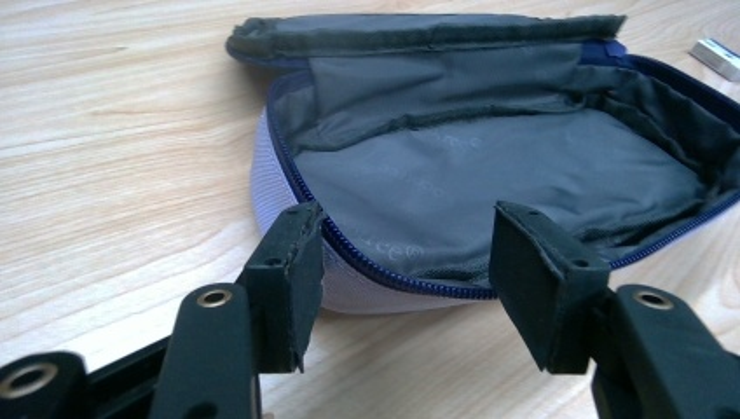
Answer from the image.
Question: Measured from the camera, is the surface at (393, 37) farther than the surface at (130, 144)? (yes/no)
Answer: Yes

Question: For this image, determine the depth of the surface at (53, 206).
Answer: 151 mm

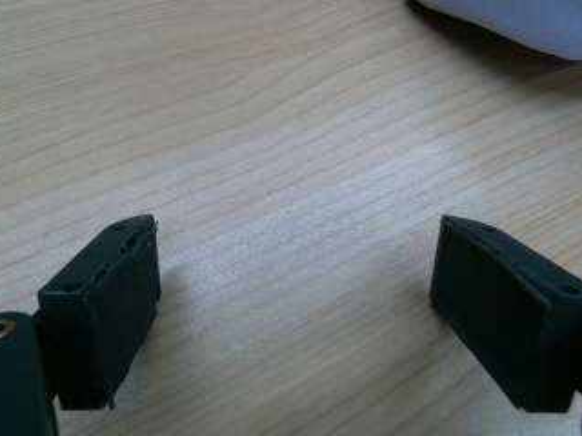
Question: Measured from the camera, is the surface at (104, 260) farther than the surface at (381, 57)? (yes/no)
Answer: No

Question: For this image, determine the depth of the surface at (86, 104).
Answer: 132 mm

